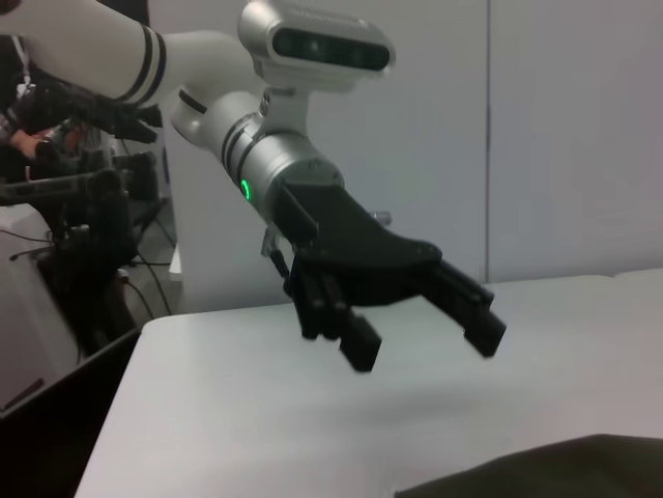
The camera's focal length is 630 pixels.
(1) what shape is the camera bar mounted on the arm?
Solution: it's a long bar with rounded ends.
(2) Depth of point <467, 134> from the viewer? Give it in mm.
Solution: 798 millimetres.
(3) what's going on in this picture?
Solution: a white and silver robot arm with a black two-fingered gripper hangs over a white tabletop, with a dark cloth-like thing in the bottom corner and some dark equipment in the background.
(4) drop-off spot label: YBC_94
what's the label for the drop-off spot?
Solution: the drop-off spot is labelled YBC_94.
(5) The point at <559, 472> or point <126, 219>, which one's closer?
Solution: The point at <559, 472>.
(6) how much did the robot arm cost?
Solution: can't tell from the photo
